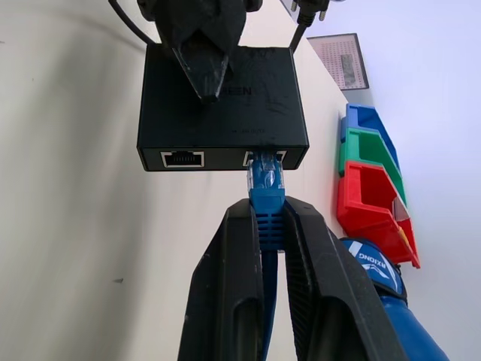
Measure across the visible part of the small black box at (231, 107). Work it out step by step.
Physical span: about 6.0 cm
Endpoints: (141, 107), (301, 107)
Span in pixels = 301 - 141 = 160 px
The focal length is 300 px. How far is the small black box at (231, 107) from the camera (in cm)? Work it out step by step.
Distance from the camera = focal length * physical span / span in pixels = 300 * 6.0 / 160 = 11.2 cm
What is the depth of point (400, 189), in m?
0.644
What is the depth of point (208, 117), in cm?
10.6
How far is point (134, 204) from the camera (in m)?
0.203
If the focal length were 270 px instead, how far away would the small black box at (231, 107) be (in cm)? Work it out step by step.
Distance from the camera = focal length * physical span / span in pixels = 270 * 6.0 / 160 = 10.1 cm
